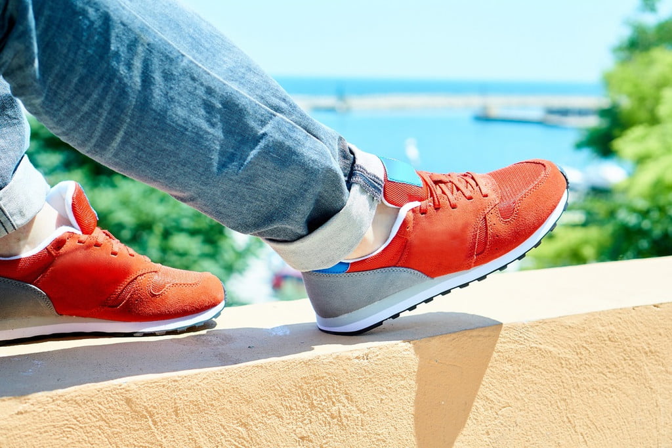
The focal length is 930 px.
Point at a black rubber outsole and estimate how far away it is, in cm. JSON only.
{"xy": [453, 288], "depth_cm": 94.4}
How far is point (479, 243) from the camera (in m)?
0.936
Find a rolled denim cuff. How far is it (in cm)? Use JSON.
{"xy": [340, 223], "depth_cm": 87.0}
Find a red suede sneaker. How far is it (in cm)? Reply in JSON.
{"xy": [438, 240], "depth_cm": 92.9}
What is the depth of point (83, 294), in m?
0.895
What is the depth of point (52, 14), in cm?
73.1
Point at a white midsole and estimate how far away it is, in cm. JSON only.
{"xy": [435, 285], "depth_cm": 94.1}
